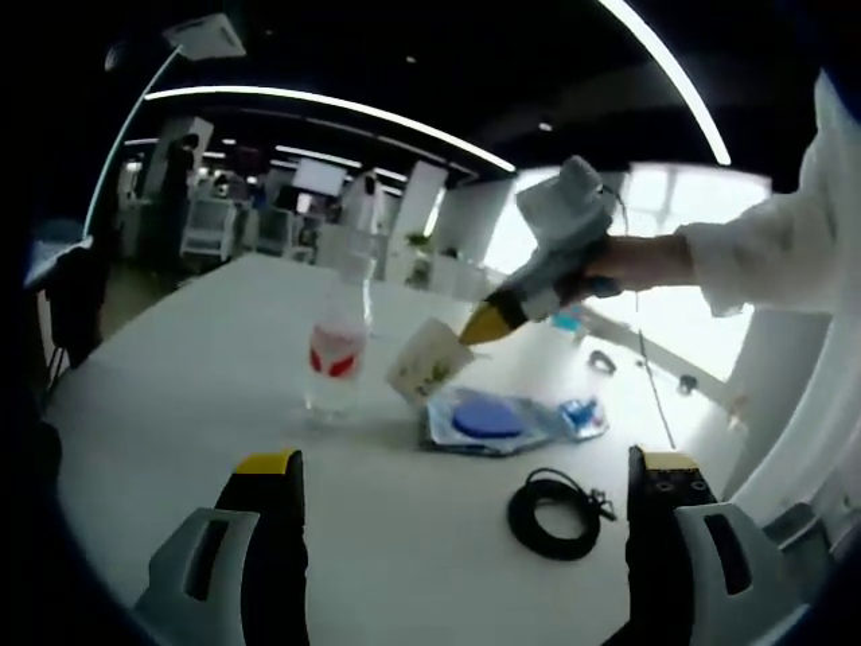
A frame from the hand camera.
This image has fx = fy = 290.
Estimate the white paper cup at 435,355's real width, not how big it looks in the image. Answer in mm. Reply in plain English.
The physical width of the white paper cup at 435,355 comes out to 54 millimetres.
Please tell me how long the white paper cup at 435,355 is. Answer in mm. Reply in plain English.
Tip to tip, the white paper cup at 435,355 measures about 83 millimetres.
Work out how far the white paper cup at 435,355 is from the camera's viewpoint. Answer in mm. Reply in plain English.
The white paper cup at 435,355 appears at a camera distance of 277 millimetres.
